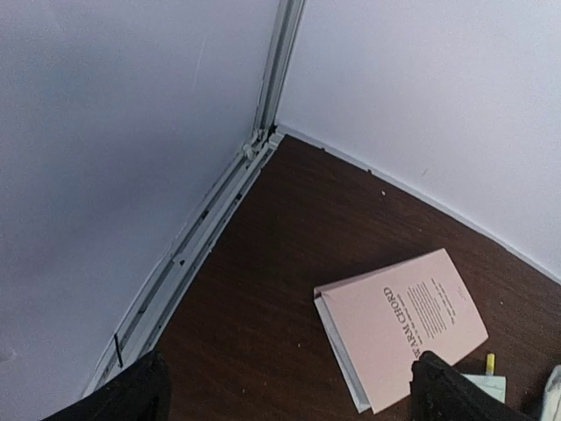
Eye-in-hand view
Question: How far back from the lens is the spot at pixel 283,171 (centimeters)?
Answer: 47.1 cm

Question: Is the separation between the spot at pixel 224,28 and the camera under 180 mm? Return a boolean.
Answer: false

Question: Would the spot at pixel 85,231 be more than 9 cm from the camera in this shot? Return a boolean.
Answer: true

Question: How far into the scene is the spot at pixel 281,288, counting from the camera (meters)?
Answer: 0.365 m

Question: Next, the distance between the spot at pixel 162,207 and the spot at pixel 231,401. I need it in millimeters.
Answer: 240 mm

